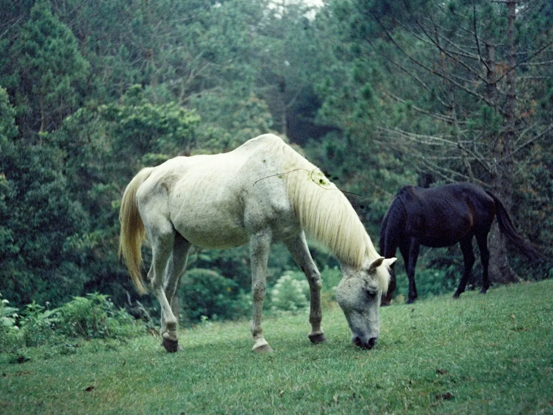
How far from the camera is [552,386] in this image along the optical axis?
4.63 m

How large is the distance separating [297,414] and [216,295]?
1792 cm

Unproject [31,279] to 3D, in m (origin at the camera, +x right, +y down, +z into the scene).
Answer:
(-6.37, 1.88, 16.80)

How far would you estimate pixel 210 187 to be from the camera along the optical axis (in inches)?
311

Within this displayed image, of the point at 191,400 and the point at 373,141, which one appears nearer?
the point at 191,400

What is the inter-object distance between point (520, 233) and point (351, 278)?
1086 cm

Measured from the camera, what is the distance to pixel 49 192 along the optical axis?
1652cm

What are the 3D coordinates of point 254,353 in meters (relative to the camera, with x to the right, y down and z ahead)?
(-0.25, 1.63, 7.26)

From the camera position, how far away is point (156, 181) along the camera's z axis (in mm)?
8556

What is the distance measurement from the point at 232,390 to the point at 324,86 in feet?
38.7

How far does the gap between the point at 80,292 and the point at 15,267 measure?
233 centimetres

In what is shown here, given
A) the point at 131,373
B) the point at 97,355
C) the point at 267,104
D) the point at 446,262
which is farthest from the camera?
the point at 267,104

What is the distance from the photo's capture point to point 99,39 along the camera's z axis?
25525mm

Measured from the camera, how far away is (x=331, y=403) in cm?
486

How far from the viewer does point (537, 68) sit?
1829cm

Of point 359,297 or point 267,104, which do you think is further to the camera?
point 267,104

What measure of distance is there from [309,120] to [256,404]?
35321 mm

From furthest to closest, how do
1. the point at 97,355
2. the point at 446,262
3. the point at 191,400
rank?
the point at 446,262 > the point at 97,355 > the point at 191,400

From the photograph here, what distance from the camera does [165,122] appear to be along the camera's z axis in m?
19.2

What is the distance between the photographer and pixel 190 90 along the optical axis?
31571mm

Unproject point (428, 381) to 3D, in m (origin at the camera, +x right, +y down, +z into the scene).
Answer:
(1.20, 1.37, 5.12)

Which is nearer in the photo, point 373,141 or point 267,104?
point 373,141

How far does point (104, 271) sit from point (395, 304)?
9791 millimetres
